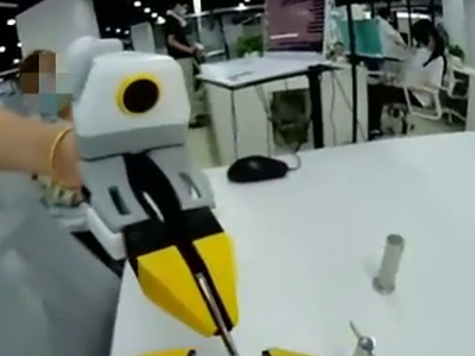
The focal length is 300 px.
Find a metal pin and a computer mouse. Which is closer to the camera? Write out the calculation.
Metal pin: at (212, 302), depth: about 13.1 cm
Computer mouse: at (250, 169), depth: about 52.1 cm
Comparison: 13.1 < 52.1
Answer: metal pin
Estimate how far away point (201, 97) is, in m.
3.51
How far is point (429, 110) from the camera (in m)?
1.76
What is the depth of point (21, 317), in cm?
23.3
